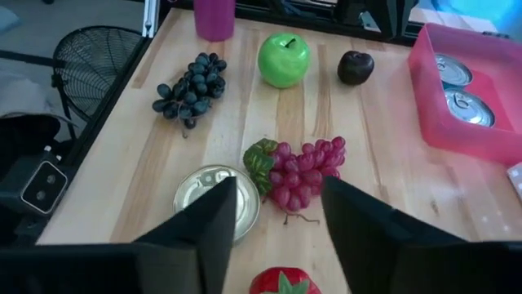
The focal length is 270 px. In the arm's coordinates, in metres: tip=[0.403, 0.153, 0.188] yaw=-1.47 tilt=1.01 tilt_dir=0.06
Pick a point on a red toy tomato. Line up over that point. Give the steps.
Red toy tomato: pixel (281, 280)
Going straight down, the gripper lands at: (260, 272)
Gap right in the image ≈ 0.016 m
Gap up in the image ≈ -0.009 m
Image right, in the arm's axes = (cos(yaw), sin(yaw)) = (cos(-1.47), sin(-1.47)) = (0.101, -0.995)
Image up, in the arm's axes = (-sin(yaw), cos(yaw)) = (0.995, 0.101)
Move = gap right × image right + gap up × image up = 0.016 × (0.101, -0.995) + (-0.009) × (0.995, 0.101) = (-0.007, -0.017) m
Goal = tip + move = (0.403, 0.153) + (-0.007, -0.017) = (0.396, 0.136) m
Length of the move = √((-0.007)² + (-0.017)²) = 0.018 m
Lined up before the move (within 0.02 m)? 0.018 < 0.02, so yes
